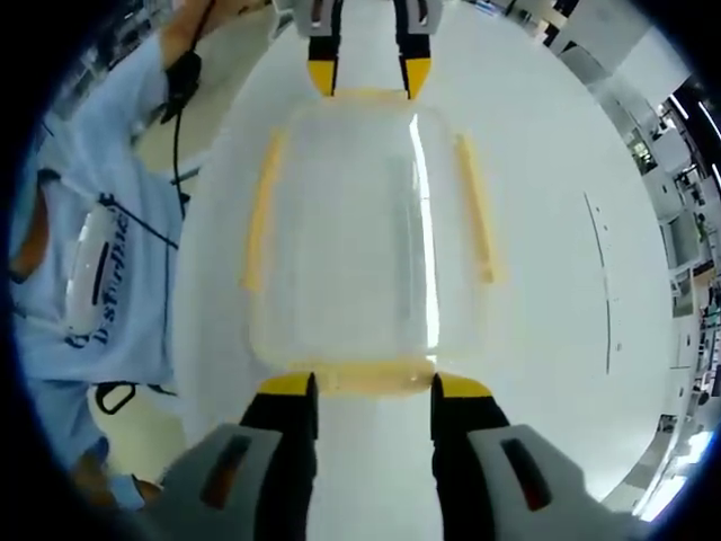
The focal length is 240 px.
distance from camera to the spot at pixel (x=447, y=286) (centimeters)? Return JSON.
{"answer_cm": 20.7}
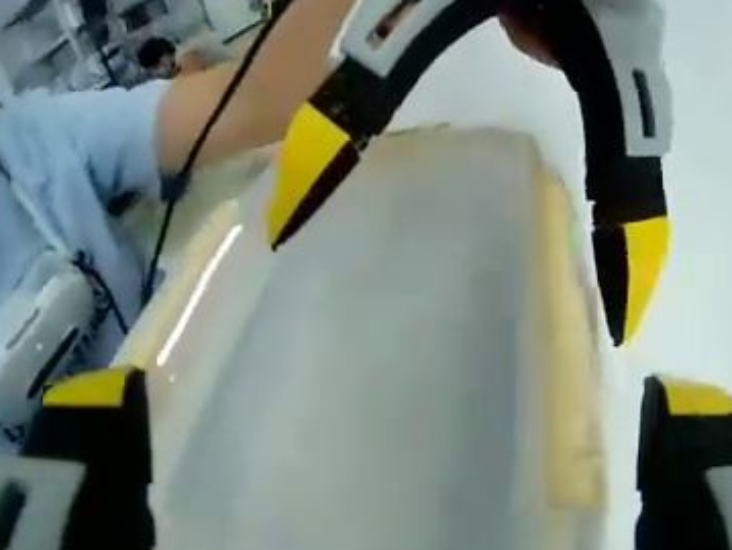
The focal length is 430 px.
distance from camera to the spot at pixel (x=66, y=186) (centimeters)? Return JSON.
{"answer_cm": 30.1}
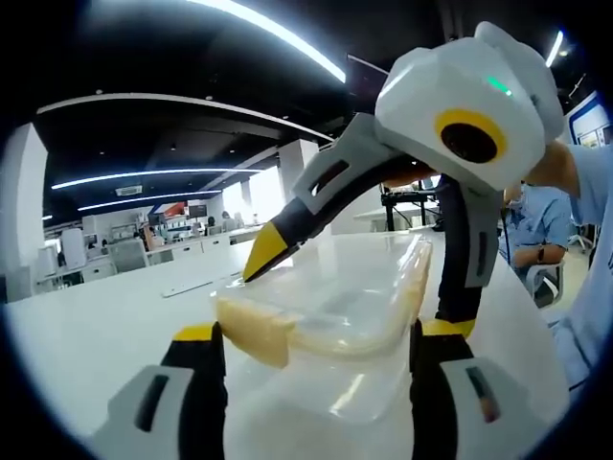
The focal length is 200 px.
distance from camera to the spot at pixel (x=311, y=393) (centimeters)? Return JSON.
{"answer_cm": 10.4}
